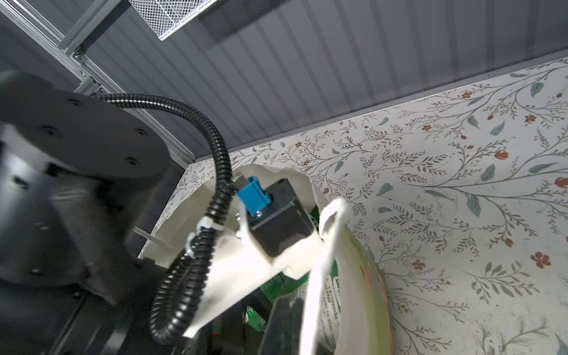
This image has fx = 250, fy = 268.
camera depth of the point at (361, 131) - 21.9 in.
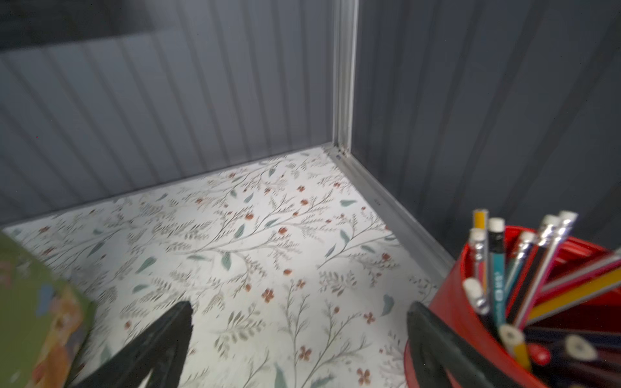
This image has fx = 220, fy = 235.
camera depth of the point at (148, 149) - 19.4 in.
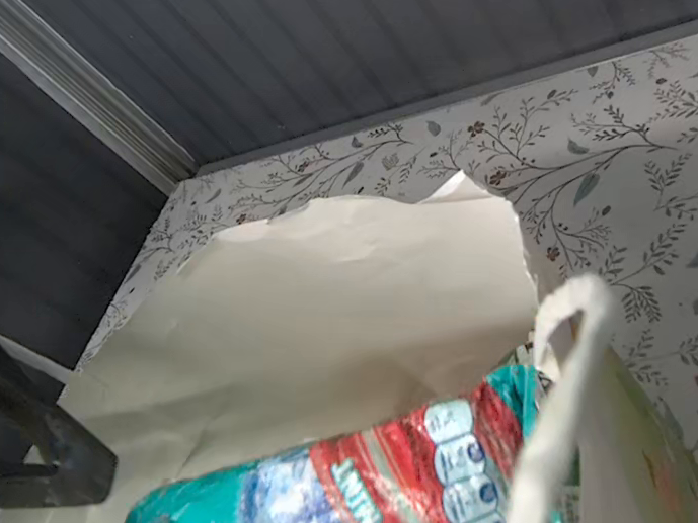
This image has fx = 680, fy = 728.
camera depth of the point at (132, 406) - 11.6 in.
